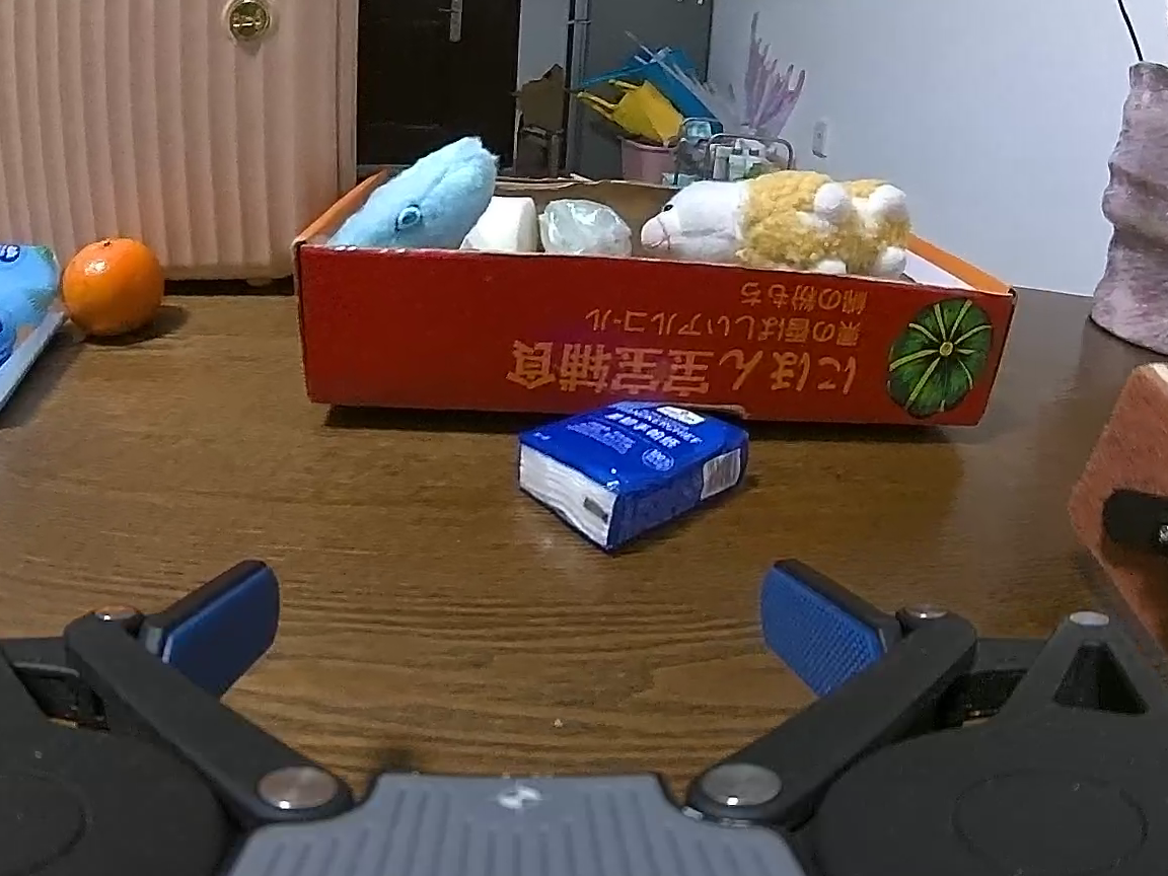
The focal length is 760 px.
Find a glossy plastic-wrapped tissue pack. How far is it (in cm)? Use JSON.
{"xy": [634, 460], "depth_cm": 26.1}
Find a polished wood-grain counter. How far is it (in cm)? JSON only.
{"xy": [223, 506], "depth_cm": 26.8}
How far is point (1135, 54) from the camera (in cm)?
66.7
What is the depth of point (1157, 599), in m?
0.18
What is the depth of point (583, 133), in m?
2.90
